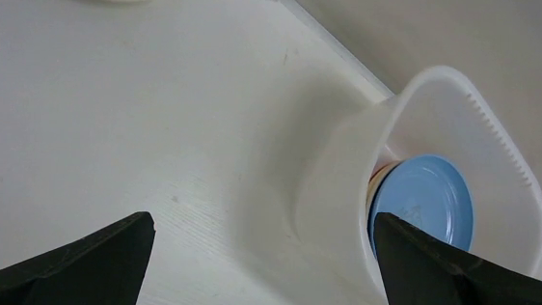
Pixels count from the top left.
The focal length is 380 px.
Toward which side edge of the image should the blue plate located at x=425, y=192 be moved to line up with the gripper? left
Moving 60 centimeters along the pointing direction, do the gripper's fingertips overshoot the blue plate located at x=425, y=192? yes
